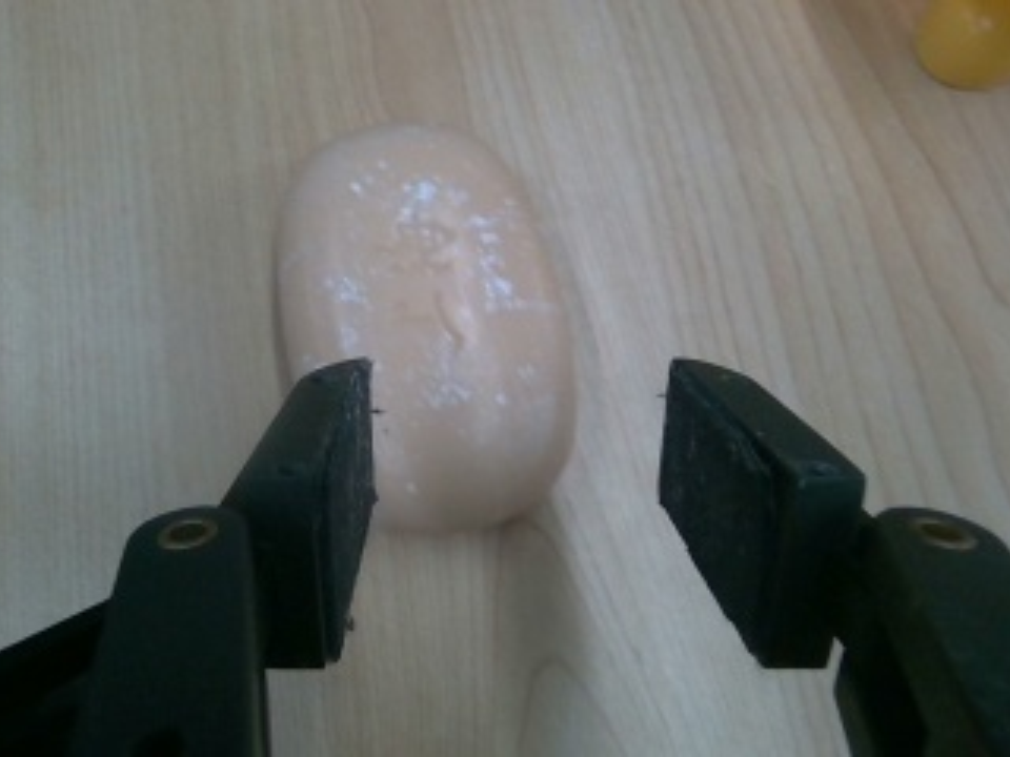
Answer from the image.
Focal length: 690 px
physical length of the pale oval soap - 8.5 cm.
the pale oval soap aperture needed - 5.6 cm.
